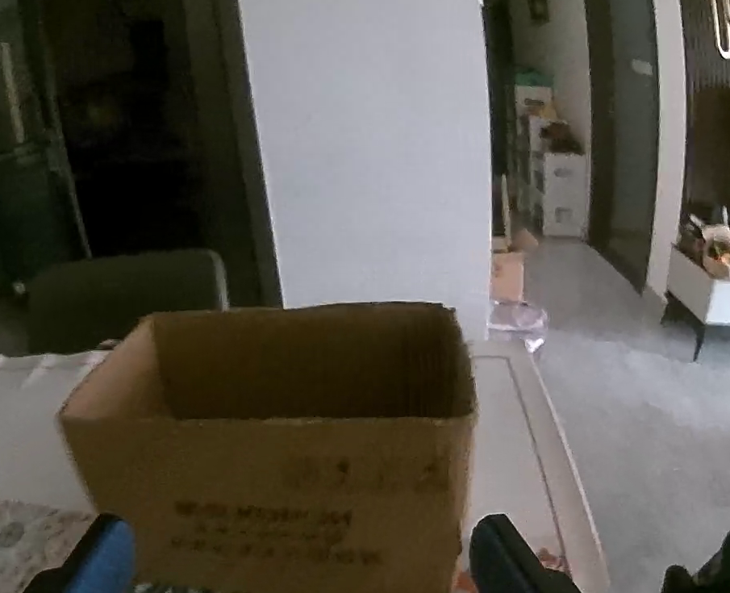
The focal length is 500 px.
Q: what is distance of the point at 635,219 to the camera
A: approx. 265.4 cm
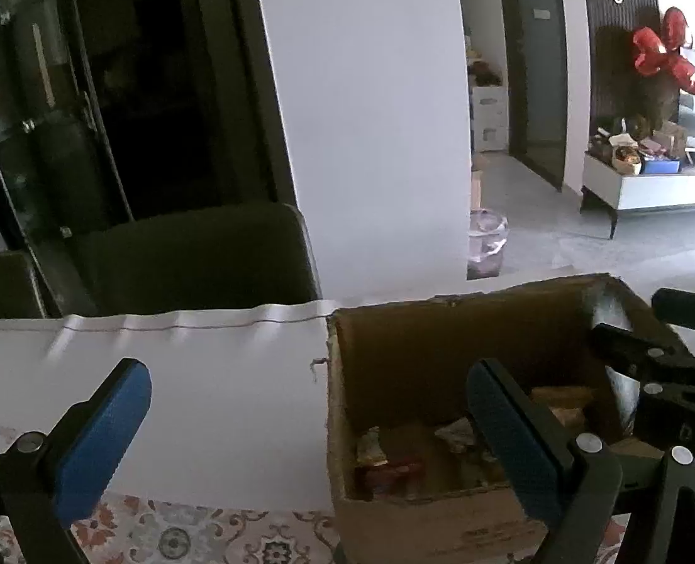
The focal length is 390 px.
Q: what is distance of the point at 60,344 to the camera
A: approx. 47.6 cm
